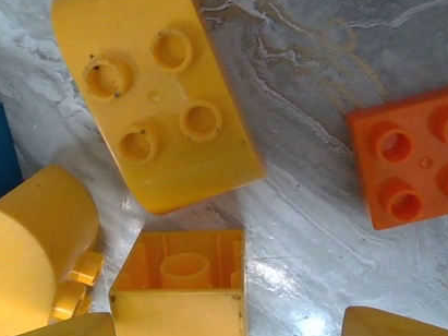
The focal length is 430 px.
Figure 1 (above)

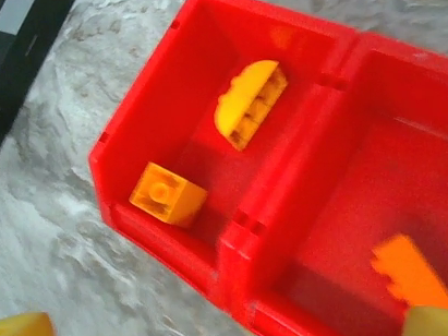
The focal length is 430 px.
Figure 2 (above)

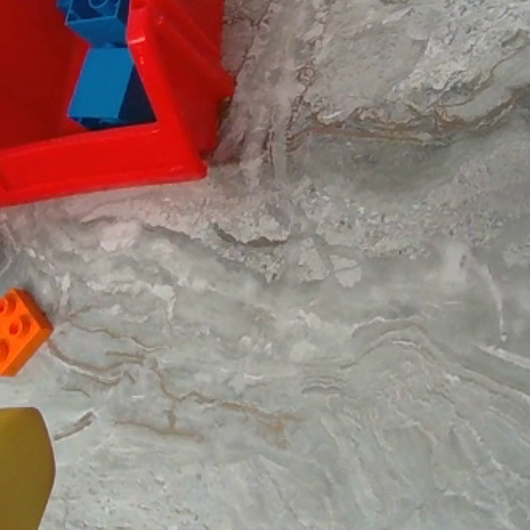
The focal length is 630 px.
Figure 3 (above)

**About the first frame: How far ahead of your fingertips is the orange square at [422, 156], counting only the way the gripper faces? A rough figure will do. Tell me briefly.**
About 3 cm along the axis.

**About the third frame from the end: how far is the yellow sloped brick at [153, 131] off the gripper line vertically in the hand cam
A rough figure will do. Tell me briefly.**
Just 4 cm up.

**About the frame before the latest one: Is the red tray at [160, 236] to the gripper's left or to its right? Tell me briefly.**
Left, as far as I can tell.

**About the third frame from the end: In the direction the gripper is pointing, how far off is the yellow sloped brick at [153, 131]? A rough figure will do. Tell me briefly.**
2 cm more.

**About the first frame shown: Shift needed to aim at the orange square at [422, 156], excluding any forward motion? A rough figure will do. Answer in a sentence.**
Correction is 5 cm to the right and 3 cm up.

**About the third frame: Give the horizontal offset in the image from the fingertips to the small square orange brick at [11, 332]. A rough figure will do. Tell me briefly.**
17 cm to the left, roughly.

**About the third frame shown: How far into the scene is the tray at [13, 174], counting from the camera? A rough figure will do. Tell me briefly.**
Maybe 29 cm.

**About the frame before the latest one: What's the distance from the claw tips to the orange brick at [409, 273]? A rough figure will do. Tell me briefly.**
approx 17 cm

